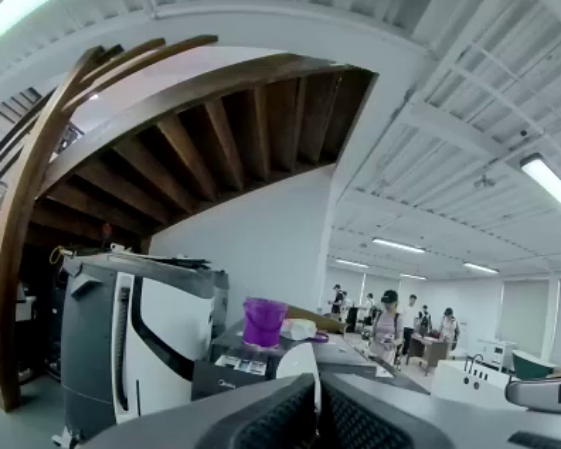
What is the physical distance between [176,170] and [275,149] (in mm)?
866

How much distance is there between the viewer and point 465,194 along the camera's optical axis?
2195mm

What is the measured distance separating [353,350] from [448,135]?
1734 mm

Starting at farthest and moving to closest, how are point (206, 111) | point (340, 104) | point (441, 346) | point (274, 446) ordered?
point (441, 346) > point (340, 104) > point (206, 111) > point (274, 446)

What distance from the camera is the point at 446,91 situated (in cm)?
124.3

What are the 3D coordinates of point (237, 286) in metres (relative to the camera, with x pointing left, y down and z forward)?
(0.438, 0.605, 2.052)

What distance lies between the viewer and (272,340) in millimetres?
712

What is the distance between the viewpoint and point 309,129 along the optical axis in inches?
72.93

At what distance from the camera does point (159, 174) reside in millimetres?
1579

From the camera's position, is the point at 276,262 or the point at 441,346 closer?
the point at 276,262

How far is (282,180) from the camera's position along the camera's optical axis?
2329 mm

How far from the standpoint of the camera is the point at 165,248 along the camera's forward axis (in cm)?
213.9

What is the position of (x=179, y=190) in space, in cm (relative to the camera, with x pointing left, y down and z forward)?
(89.7, -31.9, 188.3)

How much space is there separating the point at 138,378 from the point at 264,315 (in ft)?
1.99

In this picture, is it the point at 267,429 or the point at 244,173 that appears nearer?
the point at 267,429

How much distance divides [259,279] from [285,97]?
62.17 inches

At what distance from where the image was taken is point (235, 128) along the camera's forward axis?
157.0 centimetres

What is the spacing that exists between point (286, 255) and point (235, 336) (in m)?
1.42

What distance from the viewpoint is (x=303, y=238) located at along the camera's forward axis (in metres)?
2.20

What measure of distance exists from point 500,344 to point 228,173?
6.34 m

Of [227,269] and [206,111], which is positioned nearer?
[206,111]

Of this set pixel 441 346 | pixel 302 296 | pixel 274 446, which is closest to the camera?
pixel 274 446

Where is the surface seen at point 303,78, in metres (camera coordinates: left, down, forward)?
(-0.117, -0.900, 1.230)
